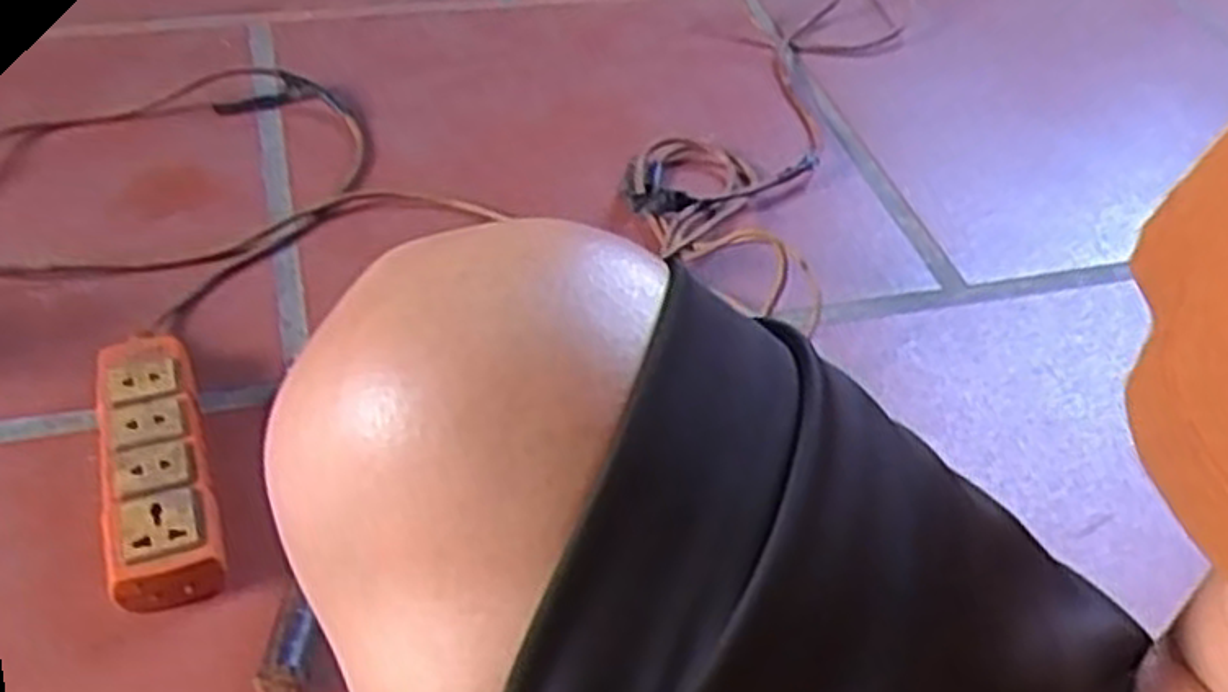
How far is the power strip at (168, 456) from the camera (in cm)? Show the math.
Opposite edges: (136, 336), (170, 607)
Actual span ≈ 17.2 cm
Span in the image = √((170 - 136)² + (607 - 336)²) = 273 px
Focal length ≈ 1140 px
Depth = focal length · actual span / span in the image = 1140 · 17.2 / 273 = 71.8 cm
